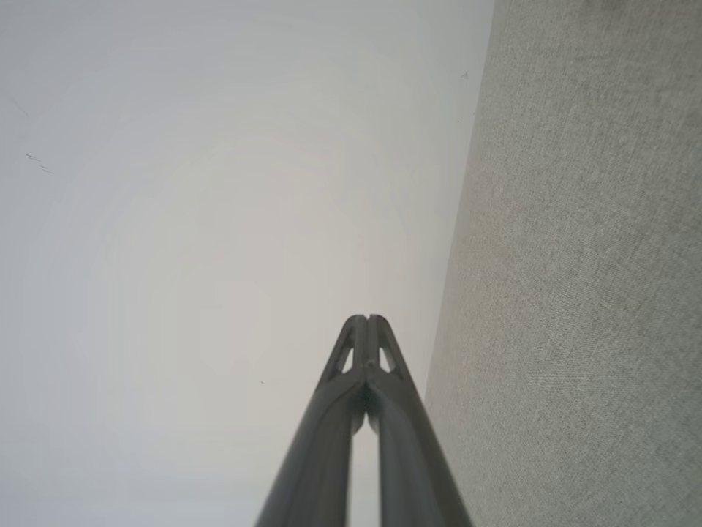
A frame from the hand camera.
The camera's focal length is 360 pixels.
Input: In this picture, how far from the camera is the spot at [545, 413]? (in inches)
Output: 8.0 in
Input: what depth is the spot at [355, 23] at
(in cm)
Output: 49.2 cm
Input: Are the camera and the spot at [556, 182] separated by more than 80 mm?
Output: yes
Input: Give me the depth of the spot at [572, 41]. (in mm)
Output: 182 mm
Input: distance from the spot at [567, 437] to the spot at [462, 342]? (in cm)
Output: 16.7 cm
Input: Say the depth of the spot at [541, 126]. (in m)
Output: 0.212 m
